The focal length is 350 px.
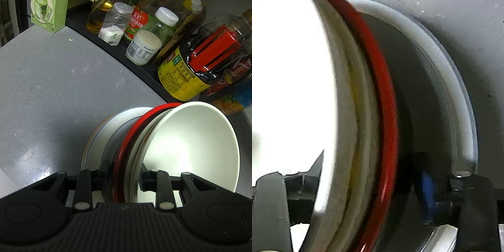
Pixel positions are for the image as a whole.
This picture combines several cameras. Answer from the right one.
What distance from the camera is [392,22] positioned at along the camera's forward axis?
0.657 feet

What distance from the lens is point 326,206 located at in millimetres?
90

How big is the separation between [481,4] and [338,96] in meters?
0.167

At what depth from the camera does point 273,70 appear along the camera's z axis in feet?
0.577

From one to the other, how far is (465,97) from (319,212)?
4.39 inches

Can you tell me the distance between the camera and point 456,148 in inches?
6.93

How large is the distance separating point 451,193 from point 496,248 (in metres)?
0.035

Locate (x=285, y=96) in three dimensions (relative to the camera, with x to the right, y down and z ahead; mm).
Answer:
(-49, -15, 181)

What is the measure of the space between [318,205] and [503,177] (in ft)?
0.457

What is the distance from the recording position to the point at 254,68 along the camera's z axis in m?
0.176

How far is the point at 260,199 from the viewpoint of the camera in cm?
8.2

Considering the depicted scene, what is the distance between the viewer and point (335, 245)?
101mm

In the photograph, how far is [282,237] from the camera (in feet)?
0.220

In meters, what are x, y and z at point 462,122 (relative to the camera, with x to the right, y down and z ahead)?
(0.043, -0.001, 0.174)
